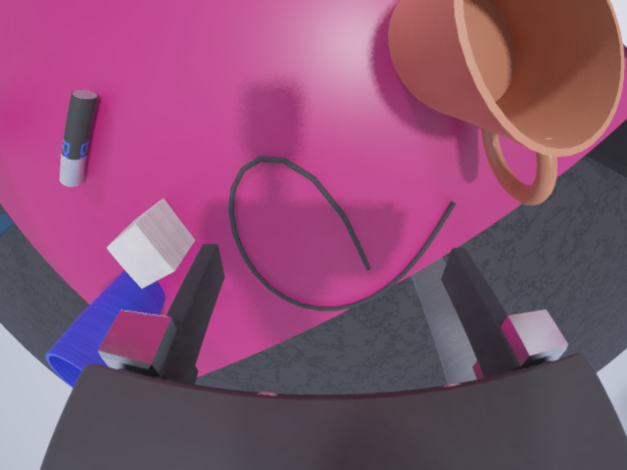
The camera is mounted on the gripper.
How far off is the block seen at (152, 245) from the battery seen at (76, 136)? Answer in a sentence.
My estimate is 9.8 cm.

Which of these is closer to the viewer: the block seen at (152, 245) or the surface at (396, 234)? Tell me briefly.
Looks like the block seen at (152, 245).

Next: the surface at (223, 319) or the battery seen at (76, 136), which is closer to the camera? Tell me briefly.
Looks like the battery seen at (76, 136).

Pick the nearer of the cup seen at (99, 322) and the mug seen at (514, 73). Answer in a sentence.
The mug is closest.

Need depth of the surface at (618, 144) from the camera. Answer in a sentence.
The camera is 59.5 cm from the surface at (618, 144).

